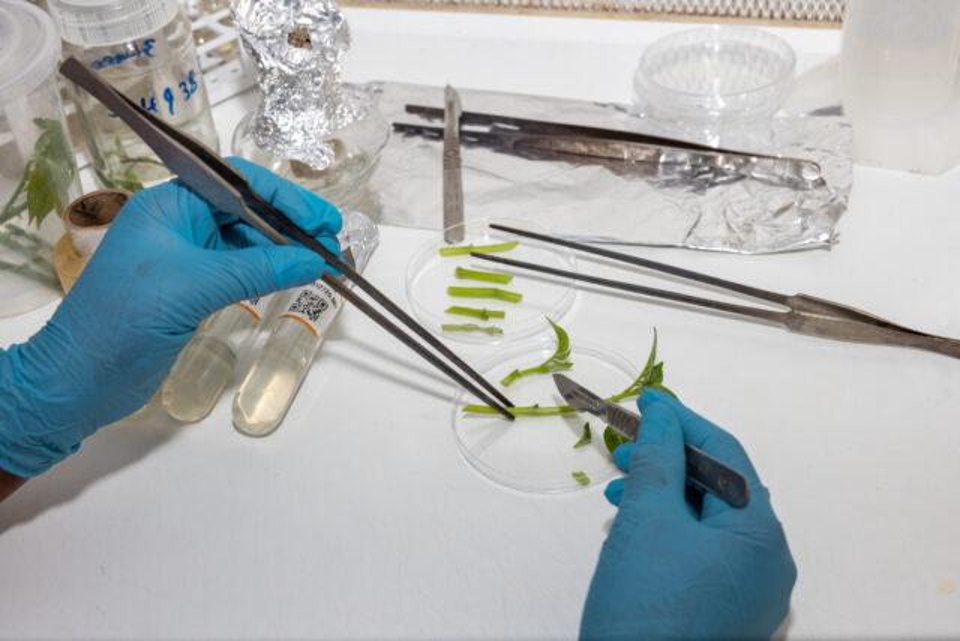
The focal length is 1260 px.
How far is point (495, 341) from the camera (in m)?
0.625
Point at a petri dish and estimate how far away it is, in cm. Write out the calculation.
Location: (542, 434)
Edge pixels: (474, 469), (629, 362)
Apparent size = √((629 − 474)² + (469 − 362)²) = 188 px
Actual size ≈ 8.6 cm
Depth = focal length × actual size / apparent size = 1260 × 8.6 / 188 = 57.6 cm
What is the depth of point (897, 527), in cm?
53.4
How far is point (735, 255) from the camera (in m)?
0.658
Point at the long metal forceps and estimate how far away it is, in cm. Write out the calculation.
Location: (267, 219)
Edge pixels: (65, 62), (510, 418)
Apparent size = √((510 − 65)² + (418 − 62)²) = 570 px
Actual size ≈ 23.6 cm
Depth = focal length × actual size / apparent size = 1260 × 23.6 / 570 = 52.2 cm
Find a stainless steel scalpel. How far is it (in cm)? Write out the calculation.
Location: (630, 430)
Edge pixels: (554, 379), (749, 497)
Apparent size = √((749 − 554)² + (497 − 379)²) = 228 px
Actual size ≈ 9.1 cm
Depth = focal length × actual size / apparent size = 1260 × 9.1 / 228 = 50.3 cm
